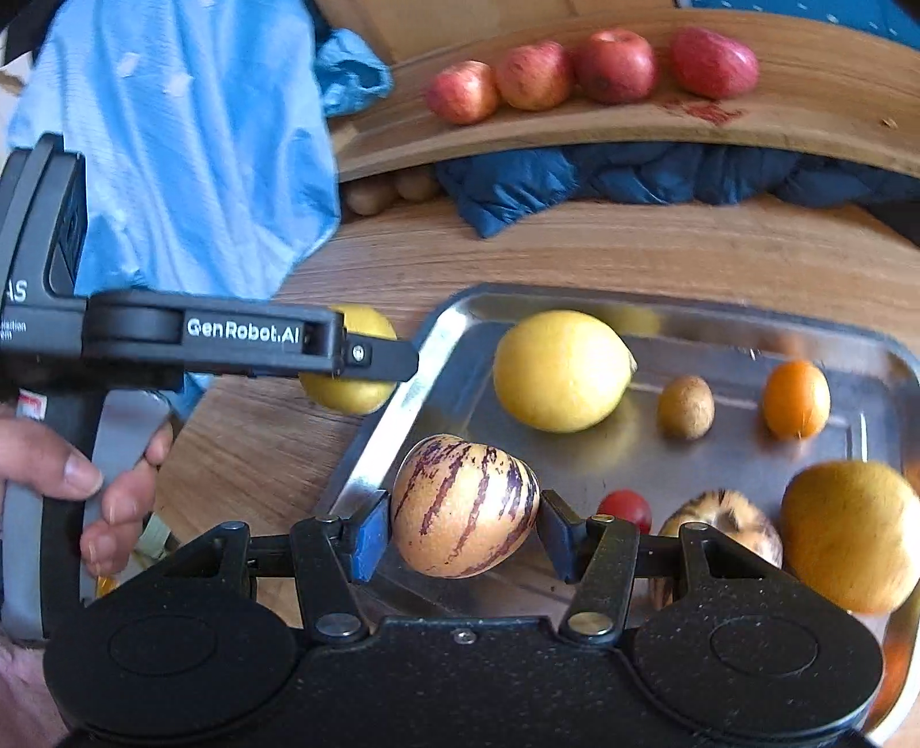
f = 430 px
need width of the yellow purple-striped fruit @ (464, 502)
Options: 3.2 in | 1.7 in

1.7 in

Which is nearer in depth, the metal tray or the small orange @ (797, 396)?
Options: the metal tray | the small orange

the small orange

